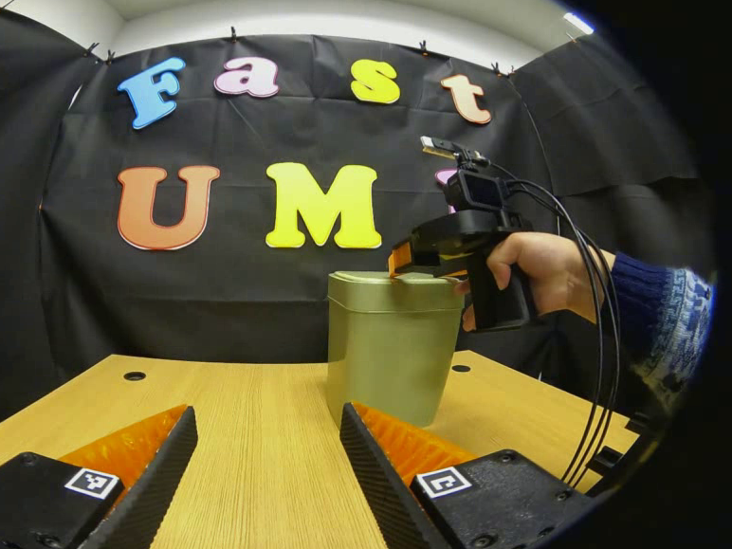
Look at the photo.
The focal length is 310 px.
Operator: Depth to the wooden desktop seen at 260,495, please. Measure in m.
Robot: Roughly 0.245 m
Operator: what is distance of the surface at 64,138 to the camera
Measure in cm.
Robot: Roughly 49.0 cm
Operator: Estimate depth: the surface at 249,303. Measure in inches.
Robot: Roughly 29.0 in
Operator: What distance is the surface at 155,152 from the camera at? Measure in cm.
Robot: Roughly 64.7 cm
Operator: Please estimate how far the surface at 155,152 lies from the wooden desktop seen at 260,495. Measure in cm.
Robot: Roughly 94.1 cm
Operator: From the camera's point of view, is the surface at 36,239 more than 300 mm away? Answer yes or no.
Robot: Yes
